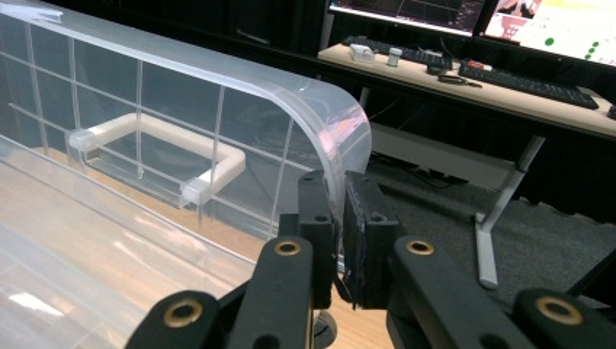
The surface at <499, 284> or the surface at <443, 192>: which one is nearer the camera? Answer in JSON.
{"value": "surface at <499, 284>"}
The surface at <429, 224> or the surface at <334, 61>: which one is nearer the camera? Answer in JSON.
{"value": "surface at <334, 61>"}
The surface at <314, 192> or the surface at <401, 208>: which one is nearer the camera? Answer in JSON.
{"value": "surface at <314, 192>"}
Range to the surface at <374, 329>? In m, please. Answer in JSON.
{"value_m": 0.35}
